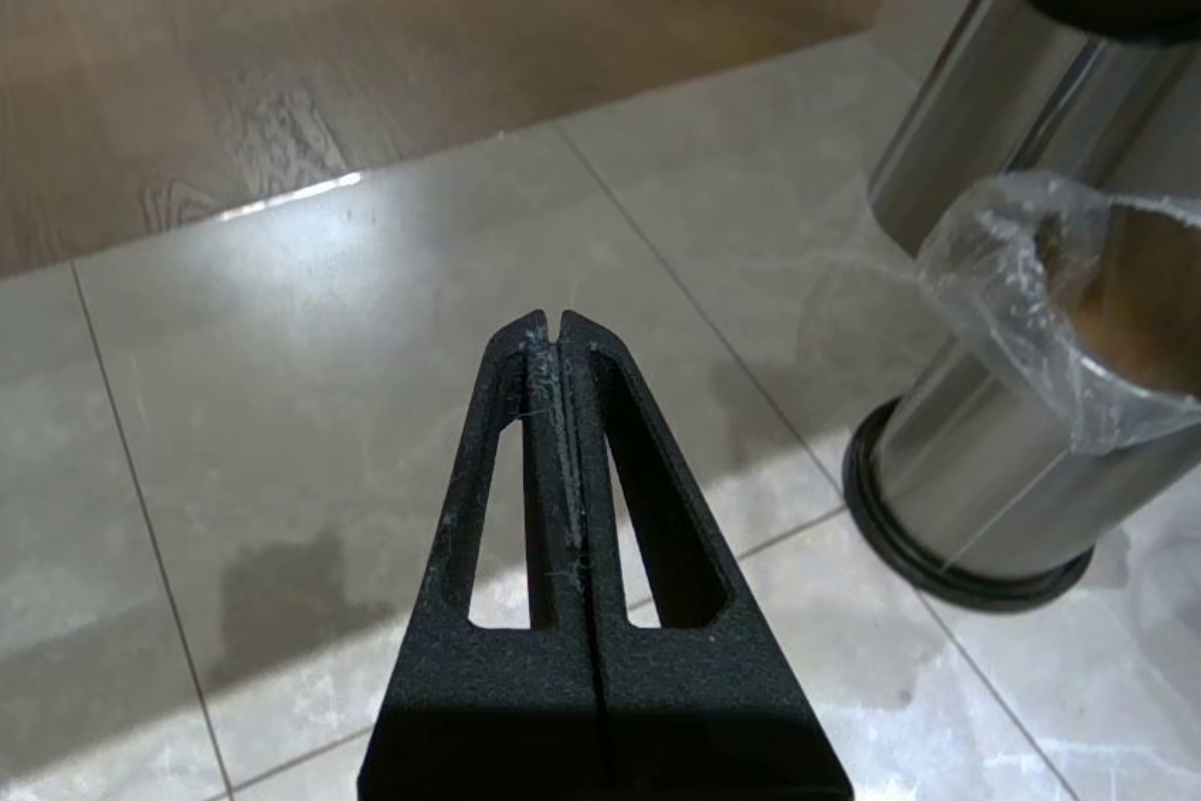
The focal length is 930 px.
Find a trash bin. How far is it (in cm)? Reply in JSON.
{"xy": [1132, 346], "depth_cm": 76.6}
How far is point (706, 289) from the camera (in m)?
1.054
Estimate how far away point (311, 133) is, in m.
1.191
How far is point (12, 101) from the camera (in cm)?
121.0
